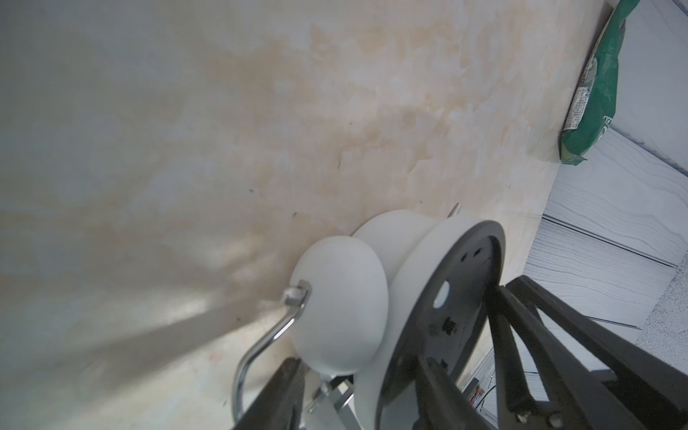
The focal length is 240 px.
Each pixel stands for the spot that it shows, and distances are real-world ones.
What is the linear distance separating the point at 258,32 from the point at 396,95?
0.068 m

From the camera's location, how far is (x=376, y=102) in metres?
0.109

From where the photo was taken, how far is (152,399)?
8.1 centimetres

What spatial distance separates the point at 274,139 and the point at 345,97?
35 mm

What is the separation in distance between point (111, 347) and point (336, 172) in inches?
3.58

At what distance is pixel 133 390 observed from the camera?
7.6cm

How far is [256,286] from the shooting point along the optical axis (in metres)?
0.096

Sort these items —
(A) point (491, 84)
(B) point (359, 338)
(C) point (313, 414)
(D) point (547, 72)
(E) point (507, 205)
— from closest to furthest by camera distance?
1. (B) point (359, 338)
2. (C) point (313, 414)
3. (A) point (491, 84)
4. (D) point (547, 72)
5. (E) point (507, 205)

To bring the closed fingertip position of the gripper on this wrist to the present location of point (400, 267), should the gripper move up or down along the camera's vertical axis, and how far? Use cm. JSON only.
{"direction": "up", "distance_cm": 3.3}

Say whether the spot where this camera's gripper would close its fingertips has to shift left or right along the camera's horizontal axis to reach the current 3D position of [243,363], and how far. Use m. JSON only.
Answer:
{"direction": "left", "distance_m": 0.045}

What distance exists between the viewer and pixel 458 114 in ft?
0.526

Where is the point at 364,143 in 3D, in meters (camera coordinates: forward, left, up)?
(0.112, -0.007, 0.035)

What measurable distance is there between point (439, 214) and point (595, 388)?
0.382 ft

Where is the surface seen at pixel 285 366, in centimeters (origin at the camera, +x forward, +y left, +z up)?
(8.5, 2.3, -4.7)

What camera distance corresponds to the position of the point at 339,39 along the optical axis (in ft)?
0.289

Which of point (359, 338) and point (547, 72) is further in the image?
point (547, 72)

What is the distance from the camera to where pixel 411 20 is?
4.28 inches

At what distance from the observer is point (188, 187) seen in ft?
0.230

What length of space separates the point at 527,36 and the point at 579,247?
0.501m

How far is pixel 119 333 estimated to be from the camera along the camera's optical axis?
0.069 m

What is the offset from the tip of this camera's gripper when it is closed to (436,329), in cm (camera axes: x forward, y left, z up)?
(1.3, -3.9, 0.6)

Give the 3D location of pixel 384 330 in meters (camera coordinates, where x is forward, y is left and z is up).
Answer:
(0.094, -0.013, -0.039)

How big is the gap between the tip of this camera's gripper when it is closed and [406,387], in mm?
28

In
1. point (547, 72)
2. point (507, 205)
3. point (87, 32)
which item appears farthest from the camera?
point (507, 205)

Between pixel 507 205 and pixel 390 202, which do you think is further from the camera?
pixel 507 205

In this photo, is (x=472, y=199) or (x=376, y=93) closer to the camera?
(x=376, y=93)

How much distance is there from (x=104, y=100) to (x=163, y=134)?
12mm
